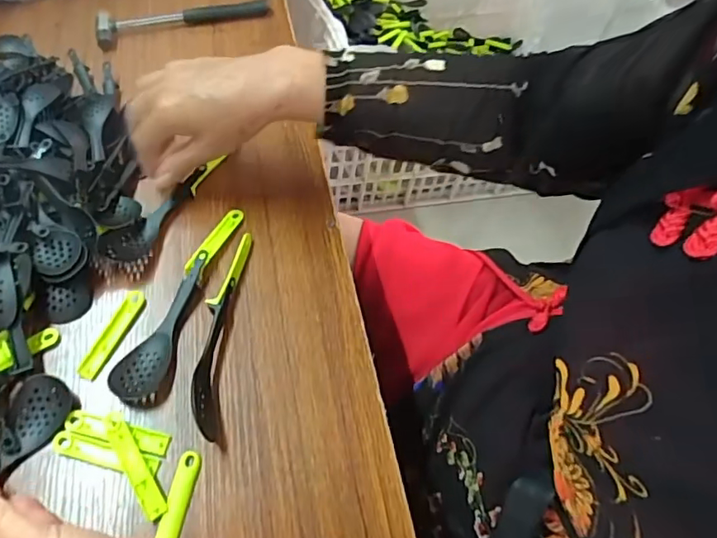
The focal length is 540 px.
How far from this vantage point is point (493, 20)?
1.625 meters

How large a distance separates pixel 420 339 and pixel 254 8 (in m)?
0.433

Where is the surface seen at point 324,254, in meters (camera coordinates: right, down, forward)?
(-0.031, -0.013, 0.467)

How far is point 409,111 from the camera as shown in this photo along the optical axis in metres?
0.419

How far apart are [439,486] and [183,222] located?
1.026 feet

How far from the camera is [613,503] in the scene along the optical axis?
0.917 ft

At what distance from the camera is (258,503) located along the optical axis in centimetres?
36.4

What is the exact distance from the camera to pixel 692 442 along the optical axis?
0.248m

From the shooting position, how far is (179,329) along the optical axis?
413mm

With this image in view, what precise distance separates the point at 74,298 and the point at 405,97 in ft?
1.010

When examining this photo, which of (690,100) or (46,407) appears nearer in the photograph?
(690,100)

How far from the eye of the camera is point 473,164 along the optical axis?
453 mm

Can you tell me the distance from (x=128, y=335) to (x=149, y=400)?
0.058 m

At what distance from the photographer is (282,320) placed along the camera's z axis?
1.418ft

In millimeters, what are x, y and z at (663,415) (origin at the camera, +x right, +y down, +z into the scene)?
(136, 65, 270)

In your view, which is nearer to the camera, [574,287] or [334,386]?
[574,287]

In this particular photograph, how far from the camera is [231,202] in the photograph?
48.7 centimetres

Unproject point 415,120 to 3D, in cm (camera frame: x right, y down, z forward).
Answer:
(4.3, -11.7, 42.3)

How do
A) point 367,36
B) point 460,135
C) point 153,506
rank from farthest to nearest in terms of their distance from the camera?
point 367,36, point 460,135, point 153,506

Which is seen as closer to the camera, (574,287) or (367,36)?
(574,287)

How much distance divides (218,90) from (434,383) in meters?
0.326

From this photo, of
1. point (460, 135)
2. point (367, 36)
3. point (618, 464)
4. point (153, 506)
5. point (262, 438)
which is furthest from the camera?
point (367, 36)

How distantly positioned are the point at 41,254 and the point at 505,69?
397mm
